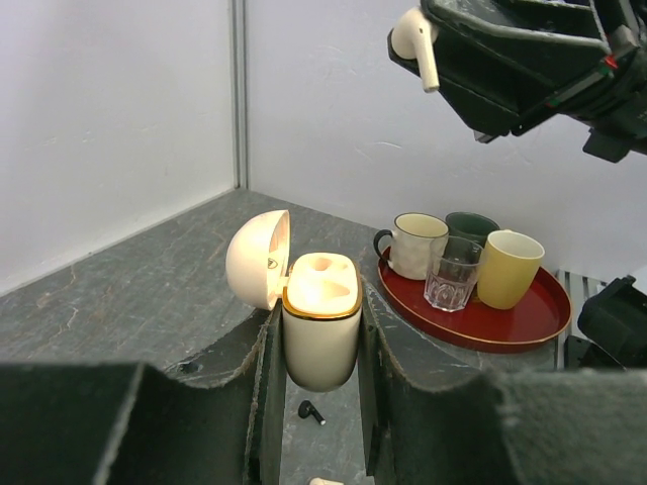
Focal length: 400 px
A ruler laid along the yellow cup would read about 0.12 meters.
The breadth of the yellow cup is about 0.07 meters.
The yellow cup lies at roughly 0.55 meters from the camera.
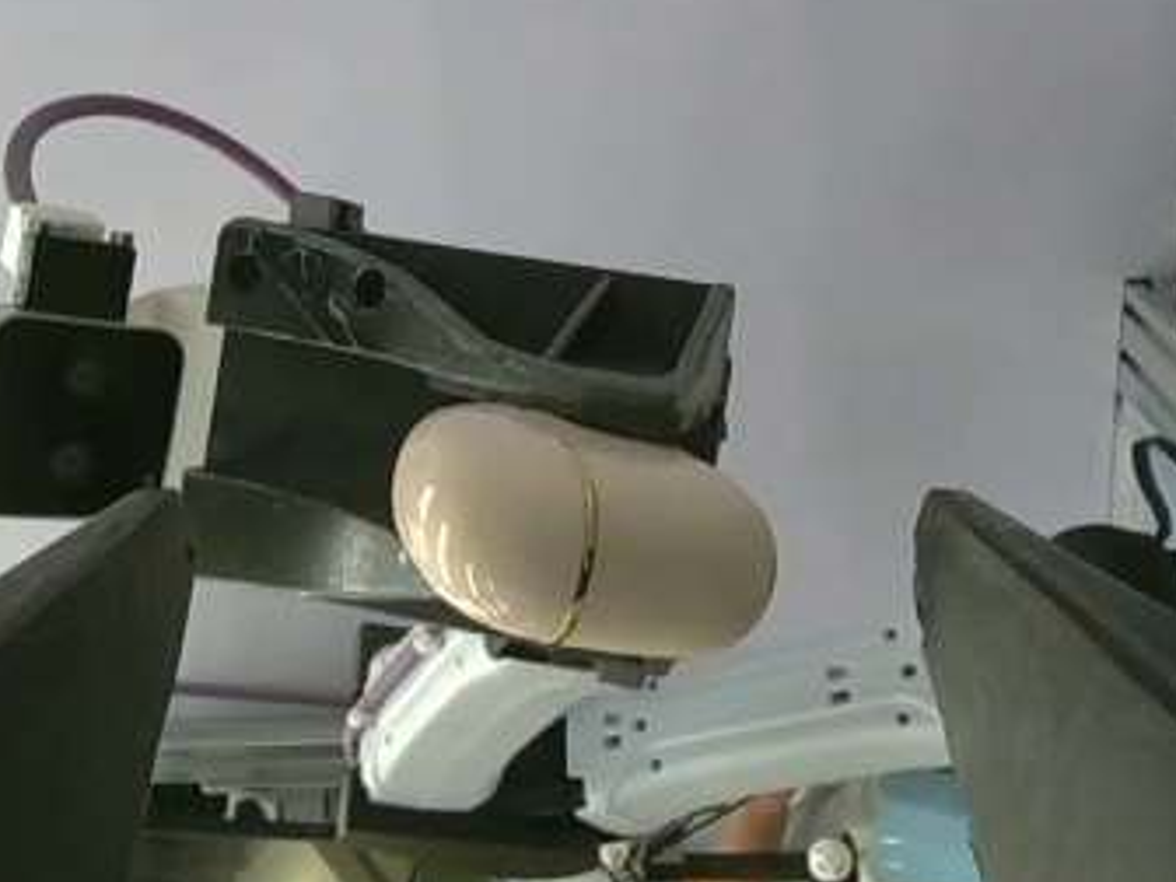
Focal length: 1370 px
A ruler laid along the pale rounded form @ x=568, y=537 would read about 0.05 meters.
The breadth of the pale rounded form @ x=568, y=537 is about 0.03 meters.
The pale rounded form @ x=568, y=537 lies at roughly 0.16 meters from the camera.
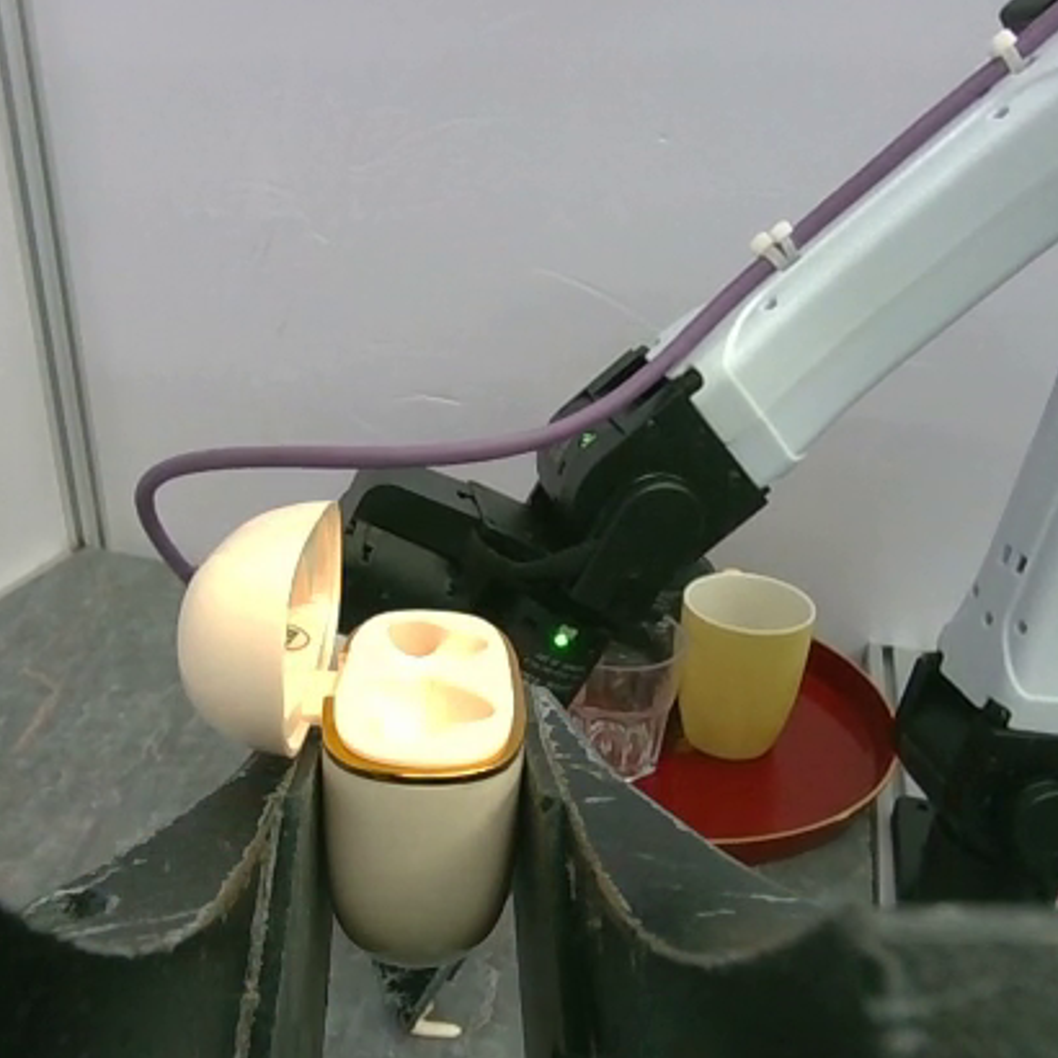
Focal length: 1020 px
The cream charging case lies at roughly 0.11 meters from the camera.
